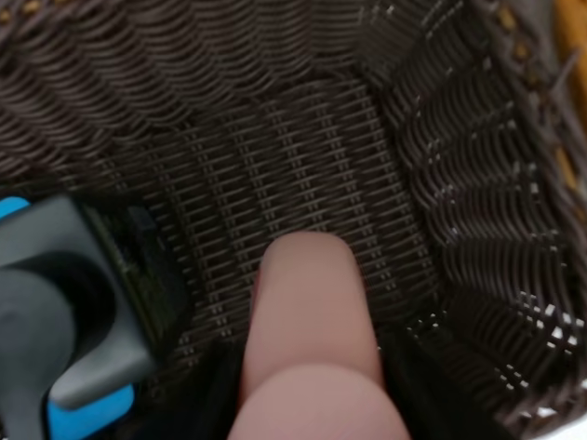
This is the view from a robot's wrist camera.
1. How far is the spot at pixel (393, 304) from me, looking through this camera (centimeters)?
29
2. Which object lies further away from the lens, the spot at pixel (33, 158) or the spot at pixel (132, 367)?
spot at pixel (33, 158)
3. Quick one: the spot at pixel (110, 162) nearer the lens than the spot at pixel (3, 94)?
no
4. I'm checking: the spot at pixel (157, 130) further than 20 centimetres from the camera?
yes
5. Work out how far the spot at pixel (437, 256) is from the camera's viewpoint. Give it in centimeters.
30
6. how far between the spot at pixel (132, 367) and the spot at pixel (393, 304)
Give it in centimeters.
15
